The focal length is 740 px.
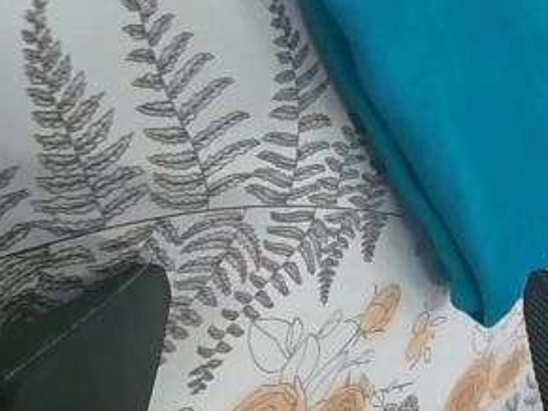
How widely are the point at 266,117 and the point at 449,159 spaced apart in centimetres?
4.9

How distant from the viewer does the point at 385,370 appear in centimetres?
25.3

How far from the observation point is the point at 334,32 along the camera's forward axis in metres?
0.15

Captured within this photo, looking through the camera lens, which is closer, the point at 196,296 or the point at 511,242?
the point at 196,296

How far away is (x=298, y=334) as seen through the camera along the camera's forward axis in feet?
0.67

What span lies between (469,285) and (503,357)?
0.13 m

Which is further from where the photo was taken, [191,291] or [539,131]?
[539,131]

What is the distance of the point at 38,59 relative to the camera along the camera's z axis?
119mm

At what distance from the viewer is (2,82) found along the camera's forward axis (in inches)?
4.57

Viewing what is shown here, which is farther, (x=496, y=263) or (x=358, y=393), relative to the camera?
(x=358, y=393)

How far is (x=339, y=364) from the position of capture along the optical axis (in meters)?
0.23

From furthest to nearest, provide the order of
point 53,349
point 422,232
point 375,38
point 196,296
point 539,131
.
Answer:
point 422,232
point 539,131
point 196,296
point 375,38
point 53,349

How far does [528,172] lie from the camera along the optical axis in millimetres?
205

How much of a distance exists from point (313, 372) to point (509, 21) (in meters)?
0.11

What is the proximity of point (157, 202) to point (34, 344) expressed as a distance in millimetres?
49

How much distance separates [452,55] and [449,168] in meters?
0.03

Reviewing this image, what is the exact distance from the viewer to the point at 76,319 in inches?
4.50

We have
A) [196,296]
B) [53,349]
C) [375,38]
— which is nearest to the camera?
[53,349]

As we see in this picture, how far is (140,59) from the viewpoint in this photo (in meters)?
0.13

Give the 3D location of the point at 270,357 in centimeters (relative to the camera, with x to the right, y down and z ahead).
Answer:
(-0.1, 4.0, 19.9)

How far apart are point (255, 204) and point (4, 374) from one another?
84mm

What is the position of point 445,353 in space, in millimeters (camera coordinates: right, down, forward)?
(67, 58, 285)

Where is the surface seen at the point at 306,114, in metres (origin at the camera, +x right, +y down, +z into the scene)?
(0.008, -0.021, 0.169)
